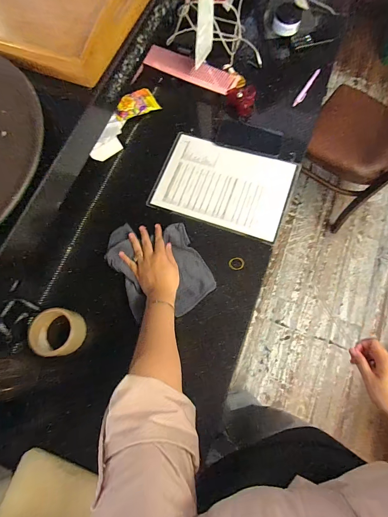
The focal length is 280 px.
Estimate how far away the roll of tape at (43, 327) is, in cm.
55.2
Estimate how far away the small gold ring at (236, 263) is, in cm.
60.5
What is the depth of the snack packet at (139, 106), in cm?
72.5
